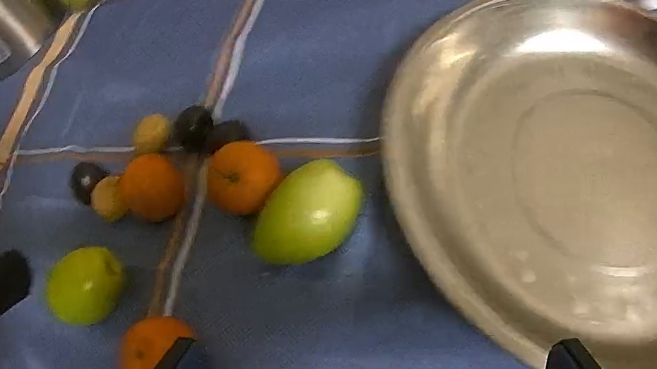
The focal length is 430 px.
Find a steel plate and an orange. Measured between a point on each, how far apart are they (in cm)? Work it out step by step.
Steel plate: pixel (586, 175), depth ~ 19.9 cm
Orange: pixel (244, 172), depth ~ 18.8 cm
Offset across the image ~ 16.5 cm
Depth offset = 19.9 - 18.8 = 1.1 cm
Distance = sqrt(offset across the image**2 + depth offset**2) = sqrt(16.5**2 + 1.1**2) = 16.5 cm
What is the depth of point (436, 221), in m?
0.17
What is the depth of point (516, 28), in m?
0.22
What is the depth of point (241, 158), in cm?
19.0
